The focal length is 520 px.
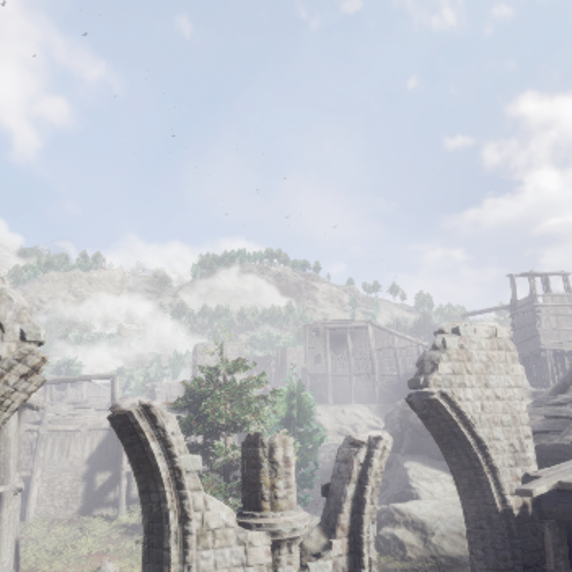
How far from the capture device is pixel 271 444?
31.8ft

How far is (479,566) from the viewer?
11.9 metres

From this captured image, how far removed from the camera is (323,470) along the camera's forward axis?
131 feet

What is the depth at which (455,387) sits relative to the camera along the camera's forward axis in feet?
40.8

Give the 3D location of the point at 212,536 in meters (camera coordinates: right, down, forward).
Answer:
(-1.24, 4.13, 8.75)

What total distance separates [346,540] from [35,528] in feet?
85.0

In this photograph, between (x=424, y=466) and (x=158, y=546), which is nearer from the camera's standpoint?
(x=158, y=546)

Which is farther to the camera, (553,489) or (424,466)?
(424,466)

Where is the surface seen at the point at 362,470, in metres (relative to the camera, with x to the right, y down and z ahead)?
(1.47, 3.60, 10.56)

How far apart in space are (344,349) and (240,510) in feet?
161

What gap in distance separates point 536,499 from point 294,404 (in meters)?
15.6

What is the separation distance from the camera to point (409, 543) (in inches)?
906

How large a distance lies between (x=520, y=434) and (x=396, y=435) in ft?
68.7

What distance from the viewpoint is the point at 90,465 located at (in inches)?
1311

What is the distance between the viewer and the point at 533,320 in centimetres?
3829

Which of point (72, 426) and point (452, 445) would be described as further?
point (72, 426)

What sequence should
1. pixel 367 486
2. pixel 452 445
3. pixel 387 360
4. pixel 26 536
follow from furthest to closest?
pixel 387 360, pixel 26 536, pixel 452 445, pixel 367 486

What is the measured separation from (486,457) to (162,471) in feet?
24.5

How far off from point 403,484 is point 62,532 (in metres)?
18.7

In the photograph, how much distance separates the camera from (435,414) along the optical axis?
1205cm

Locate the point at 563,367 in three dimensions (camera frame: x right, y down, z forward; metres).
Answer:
(20.40, 5.97, 40.45)

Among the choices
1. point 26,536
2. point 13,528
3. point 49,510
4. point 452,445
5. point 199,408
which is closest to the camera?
point 452,445

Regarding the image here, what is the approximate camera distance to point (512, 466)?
12.8 metres
